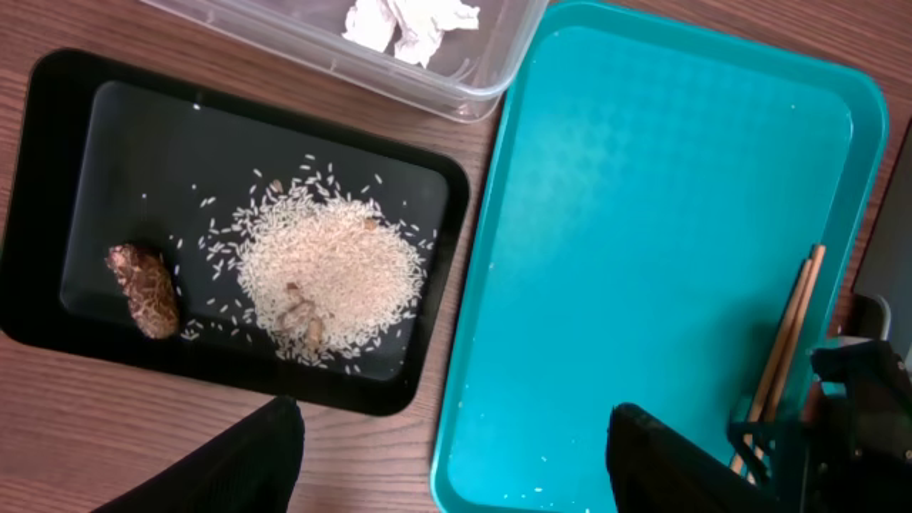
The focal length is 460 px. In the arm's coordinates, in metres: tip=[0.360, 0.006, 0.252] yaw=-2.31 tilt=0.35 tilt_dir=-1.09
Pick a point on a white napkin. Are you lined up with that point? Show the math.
White napkin: at (413, 22)
Where the gripper would land: (413, 260)
Error right in the picture ≈ -0.001 m
Error up in the picture ≈ 0.157 m
Picture right, in the arm's axes = (cos(yaw), sin(yaw)) = (cos(-2.31), sin(-2.31)) = (-0.674, -0.739)
Picture up, in the arm's axes = (-sin(yaw), cos(yaw)) = (0.739, -0.674)
Move = error right × picture right + error up × picture up = -0.001 × (-0.674, -0.739) + 0.157 × (0.739, -0.674) = (0.117, -0.105) m
New position = tip + move = (0.360, 0.006) + (0.117, -0.105) = (0.477, -0.099) m
Length of the move = √(0.117² + (-0.105)²) = 0.157 m
Lined up (within 0.02 m)? 0.157 ≥ 0.02, so no
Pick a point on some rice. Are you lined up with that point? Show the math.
Rice: at (331, 267)
Where the gripper would land: (413, 260)
Error right in the picture ≈ -0.060 m
Error up in the picture ≈ -0.004 m
Picture right, in the arm's axes = (cos(yaw), sin(yaw)) = (cos(-2.31), sin(-2.31)) = (-0.674, -0.739)
Picture up, in the arm's axes = (-sin(yaw), cos(yaw)) = (0.739, -0.674)
Move = error right × picture right + error up × picture up = -0.060 × (-0.674, -0.739) + (-0.004) × (0.739, -0.674) = (0.037, 0.047) m
New position = tip + move = (0.360, 0.006) + (0.037, 0.047) = (0.397, 0.053) m
Length of the move = √(0.037² + 0.047²) = 0.060 m
Lined up (within 0.02 m)? 0.060 ≥ 0.02, so no
